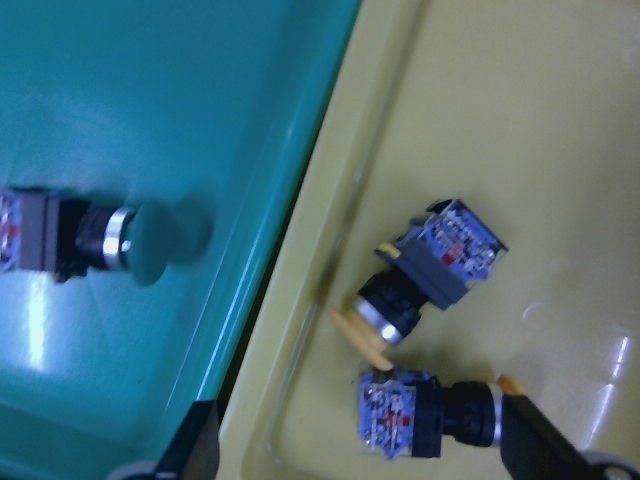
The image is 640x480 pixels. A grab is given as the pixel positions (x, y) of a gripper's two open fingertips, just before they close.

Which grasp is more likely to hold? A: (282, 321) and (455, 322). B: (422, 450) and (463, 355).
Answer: B

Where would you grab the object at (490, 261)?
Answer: [[339, 347], [507, 256]]

